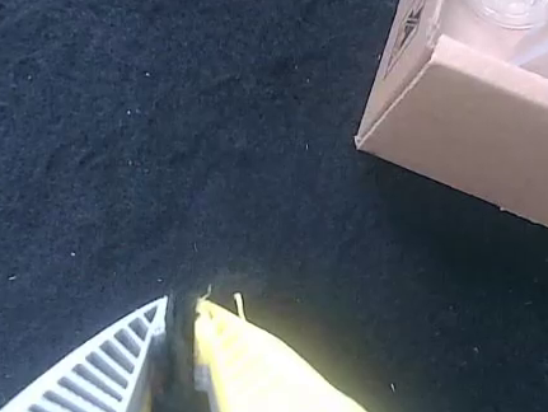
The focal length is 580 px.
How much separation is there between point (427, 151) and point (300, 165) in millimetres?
37

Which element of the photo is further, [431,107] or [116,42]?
[116,42]

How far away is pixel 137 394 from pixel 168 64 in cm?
10.9

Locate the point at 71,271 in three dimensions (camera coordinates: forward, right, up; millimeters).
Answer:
(153, -55, -18)

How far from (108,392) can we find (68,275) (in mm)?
60

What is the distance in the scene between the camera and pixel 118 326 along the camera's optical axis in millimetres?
120

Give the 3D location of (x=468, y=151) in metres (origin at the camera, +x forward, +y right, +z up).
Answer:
(0.162, 0.053, 0.015)

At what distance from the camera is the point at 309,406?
9.6cm

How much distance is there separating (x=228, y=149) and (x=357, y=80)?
50 millimetres

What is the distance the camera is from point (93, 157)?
6.47 inches

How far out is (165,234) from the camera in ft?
0.53

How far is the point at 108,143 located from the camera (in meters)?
0.17

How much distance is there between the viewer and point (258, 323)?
15.9cm

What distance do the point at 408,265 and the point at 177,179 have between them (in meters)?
0.07

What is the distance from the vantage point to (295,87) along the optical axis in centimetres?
18.6

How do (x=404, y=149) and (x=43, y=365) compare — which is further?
(x=404, y=149)

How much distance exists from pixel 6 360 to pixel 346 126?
0.390 ft

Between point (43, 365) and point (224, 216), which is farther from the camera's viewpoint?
point (224, 216)

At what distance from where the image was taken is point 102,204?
160mm

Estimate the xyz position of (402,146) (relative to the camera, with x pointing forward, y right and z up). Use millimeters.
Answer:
(170, 37, 17)

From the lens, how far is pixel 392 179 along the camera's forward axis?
0.18m
